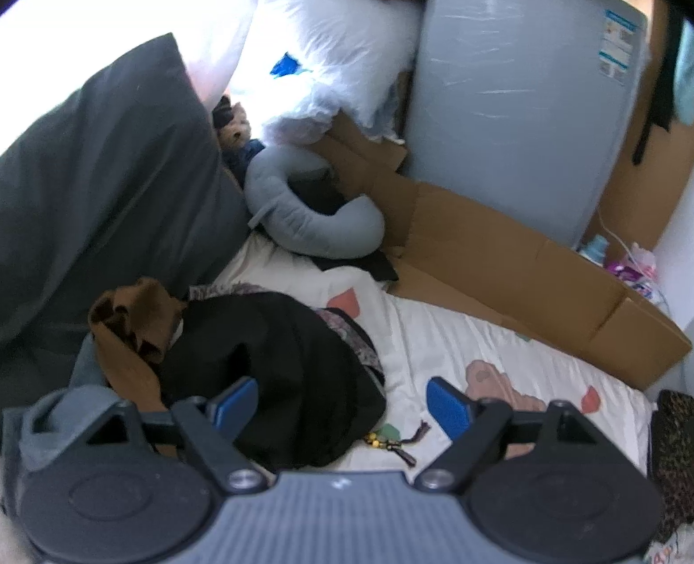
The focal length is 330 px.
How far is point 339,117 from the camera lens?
2.122 feet

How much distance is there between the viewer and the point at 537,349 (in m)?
0.581

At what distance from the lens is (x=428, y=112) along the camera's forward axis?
589mm

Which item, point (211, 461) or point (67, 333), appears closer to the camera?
point (211, 461)

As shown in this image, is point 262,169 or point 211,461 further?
point 262,169

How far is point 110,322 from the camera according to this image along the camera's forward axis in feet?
1.040

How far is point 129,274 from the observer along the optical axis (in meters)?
0.406

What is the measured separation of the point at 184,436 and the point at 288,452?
0.319m

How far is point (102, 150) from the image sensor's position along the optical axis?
328 millimetres

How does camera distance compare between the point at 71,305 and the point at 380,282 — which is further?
the point at 380,282

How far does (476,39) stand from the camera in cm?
45.2

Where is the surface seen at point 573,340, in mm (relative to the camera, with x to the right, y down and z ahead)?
(523, 127, 608)

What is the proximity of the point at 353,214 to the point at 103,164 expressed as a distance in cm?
45.8

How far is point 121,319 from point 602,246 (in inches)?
34.12

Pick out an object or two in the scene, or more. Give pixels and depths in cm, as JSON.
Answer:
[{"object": "patterned cloth", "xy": [353, 334], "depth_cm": 49.1}, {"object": "brown garment", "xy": [132, 329], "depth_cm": 33.7}, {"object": "bed sheet", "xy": [477, 347], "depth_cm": 56.9}, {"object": "black garment", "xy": [273, 374], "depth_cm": 35.1}]

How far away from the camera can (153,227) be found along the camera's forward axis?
0.434 meters

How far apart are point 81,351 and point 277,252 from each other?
39.2cm

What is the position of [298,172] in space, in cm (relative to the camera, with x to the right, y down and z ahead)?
(-9.8, -22.3, 62.9)
